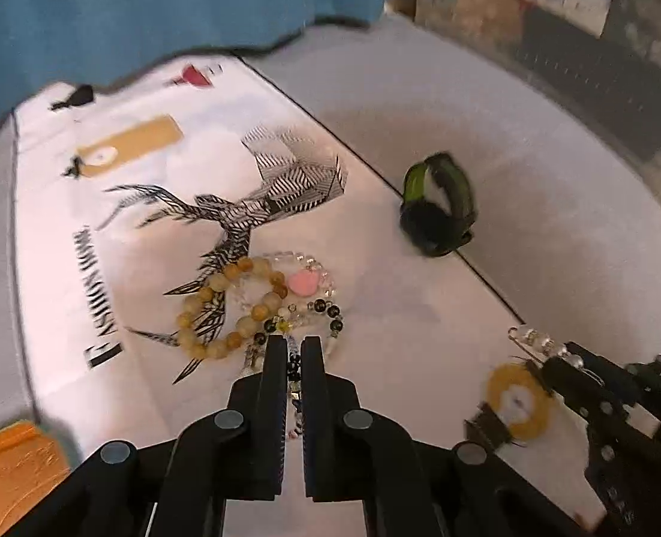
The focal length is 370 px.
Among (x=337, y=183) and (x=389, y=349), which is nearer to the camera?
(x=389, y=349)

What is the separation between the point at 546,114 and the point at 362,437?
19.76 inches

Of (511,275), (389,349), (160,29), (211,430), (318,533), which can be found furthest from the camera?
(160,29)

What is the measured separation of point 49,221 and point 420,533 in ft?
1.125

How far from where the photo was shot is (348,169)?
310mm

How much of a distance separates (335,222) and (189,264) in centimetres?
11.1

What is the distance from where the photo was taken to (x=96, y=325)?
21.0 centimetres

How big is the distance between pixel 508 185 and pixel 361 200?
0.495 ft

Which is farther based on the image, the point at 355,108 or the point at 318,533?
the point at 355,108

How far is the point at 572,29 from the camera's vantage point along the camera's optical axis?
1.064ft

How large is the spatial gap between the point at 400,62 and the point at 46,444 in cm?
55.8

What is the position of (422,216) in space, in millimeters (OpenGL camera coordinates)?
(67, 37, -262)

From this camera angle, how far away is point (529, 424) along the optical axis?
0.199m

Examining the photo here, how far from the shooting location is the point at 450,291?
250 mm

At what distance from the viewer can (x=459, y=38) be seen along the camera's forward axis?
0.503 meters

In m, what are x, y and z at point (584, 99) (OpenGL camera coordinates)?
(0.350, 0.218, -0.374)

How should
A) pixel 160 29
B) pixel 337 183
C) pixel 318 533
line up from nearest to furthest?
pixel 318 533, pixel 337 183, pixel 160 29

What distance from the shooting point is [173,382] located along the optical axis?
19.7 centimetres

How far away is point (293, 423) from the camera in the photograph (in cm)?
18.6

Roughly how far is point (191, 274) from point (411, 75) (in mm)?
373

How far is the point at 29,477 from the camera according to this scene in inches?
5.68

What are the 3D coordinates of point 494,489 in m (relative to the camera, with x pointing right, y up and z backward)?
(0.029, -0.038, -0.051)
